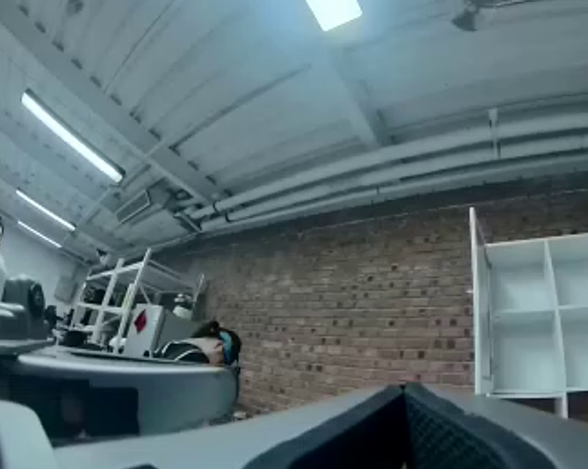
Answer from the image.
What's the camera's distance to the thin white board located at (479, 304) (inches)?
26.8 inches
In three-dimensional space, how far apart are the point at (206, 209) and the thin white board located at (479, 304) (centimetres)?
240.9 centimetres
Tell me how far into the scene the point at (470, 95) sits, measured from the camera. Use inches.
51.5 inches
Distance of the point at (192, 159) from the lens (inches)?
106.6 inches
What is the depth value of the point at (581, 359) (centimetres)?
63.0 centimetres
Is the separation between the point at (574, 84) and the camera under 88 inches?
yep
